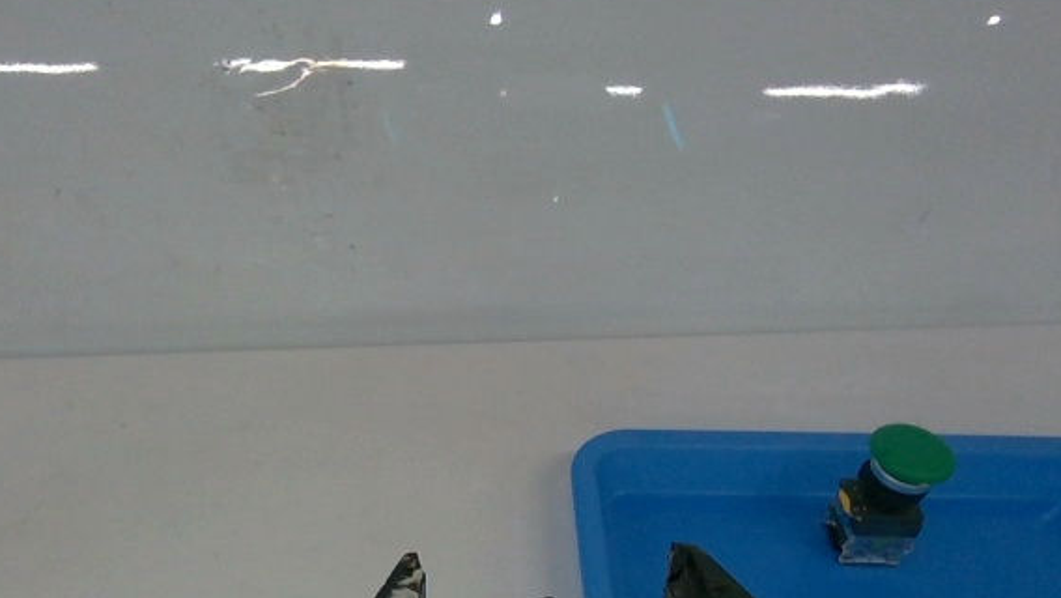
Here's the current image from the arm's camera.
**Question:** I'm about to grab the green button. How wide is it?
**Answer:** 4 centimeters

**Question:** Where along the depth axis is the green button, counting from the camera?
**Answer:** 35 centimeters

